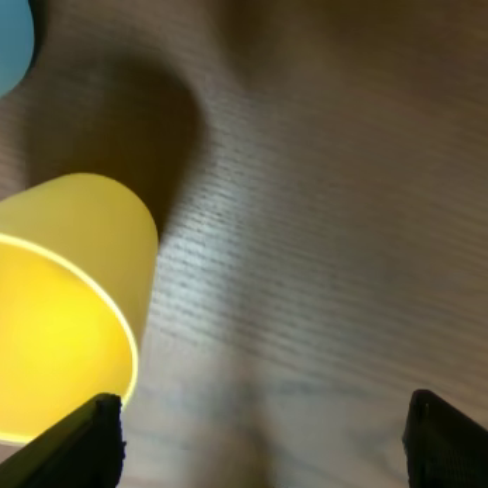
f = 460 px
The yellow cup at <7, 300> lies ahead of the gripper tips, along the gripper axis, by 7.8 cm.
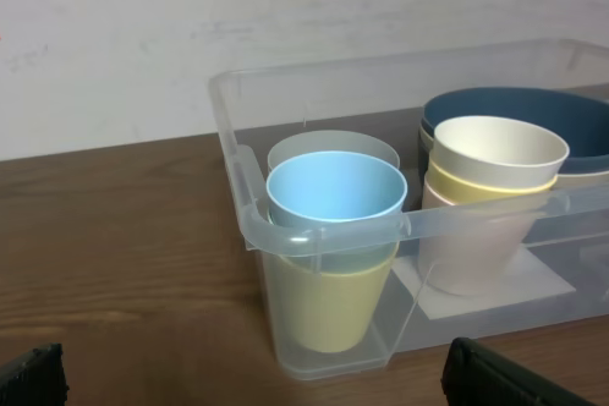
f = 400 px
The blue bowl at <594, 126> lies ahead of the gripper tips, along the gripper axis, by 28.7 cm.
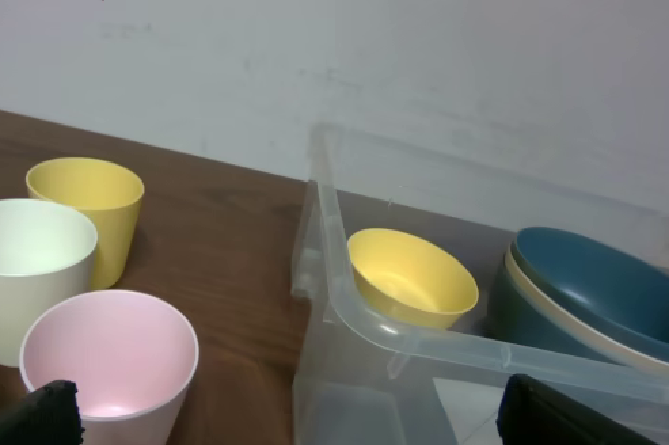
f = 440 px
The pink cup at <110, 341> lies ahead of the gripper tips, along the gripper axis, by 11.9 cm.
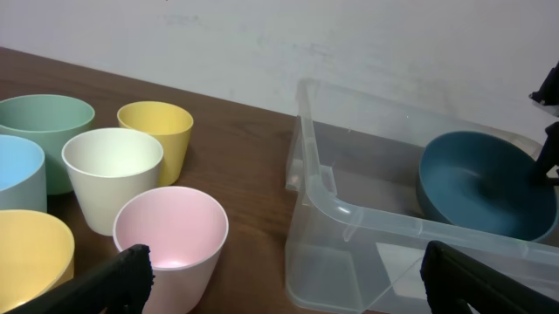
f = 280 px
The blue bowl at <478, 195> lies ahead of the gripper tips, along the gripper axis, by 26.8 cm.
